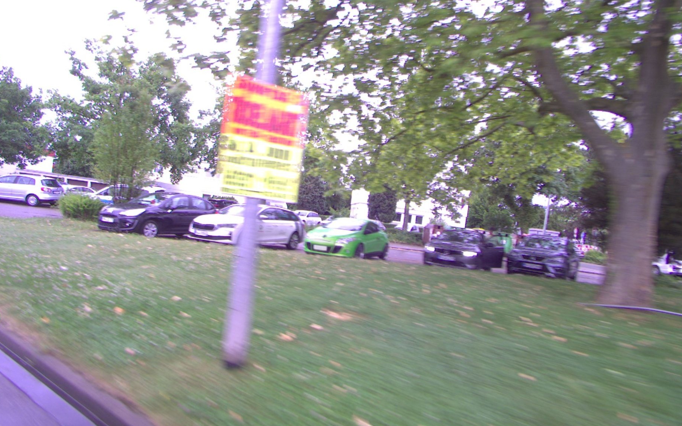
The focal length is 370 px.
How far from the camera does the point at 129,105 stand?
13370 millimetres

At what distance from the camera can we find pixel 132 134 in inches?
560

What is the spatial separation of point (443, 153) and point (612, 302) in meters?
8.50

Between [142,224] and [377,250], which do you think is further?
[377,250]

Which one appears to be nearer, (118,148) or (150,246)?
(150,246)

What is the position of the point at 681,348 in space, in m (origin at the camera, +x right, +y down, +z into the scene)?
(3.68, 1.41, 3.91)

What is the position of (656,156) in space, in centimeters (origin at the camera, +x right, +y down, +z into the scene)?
(506, -87, 588)

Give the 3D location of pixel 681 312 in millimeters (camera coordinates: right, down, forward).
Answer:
(6010, 1688, 6389)

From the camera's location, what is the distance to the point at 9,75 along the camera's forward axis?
1020 inches

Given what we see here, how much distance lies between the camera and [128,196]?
45.1 feet

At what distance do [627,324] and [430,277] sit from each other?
2.99 metres

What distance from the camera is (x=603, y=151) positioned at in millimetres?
5983

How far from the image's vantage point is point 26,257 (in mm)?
5679

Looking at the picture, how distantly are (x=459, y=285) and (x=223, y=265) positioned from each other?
415cm

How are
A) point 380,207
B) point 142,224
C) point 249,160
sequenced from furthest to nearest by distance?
point 380,207 → point 142,224 → point 249,160

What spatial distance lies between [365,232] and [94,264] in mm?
7742

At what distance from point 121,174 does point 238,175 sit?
514 inches

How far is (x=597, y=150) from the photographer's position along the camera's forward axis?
19.7 feet

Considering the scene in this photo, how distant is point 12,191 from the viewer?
1979 cm

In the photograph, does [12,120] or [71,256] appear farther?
[12,120]

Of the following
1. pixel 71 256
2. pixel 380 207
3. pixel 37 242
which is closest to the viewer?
pixel 71 256

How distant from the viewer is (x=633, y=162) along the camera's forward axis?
19.5 feet

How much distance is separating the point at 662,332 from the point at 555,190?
22548mm
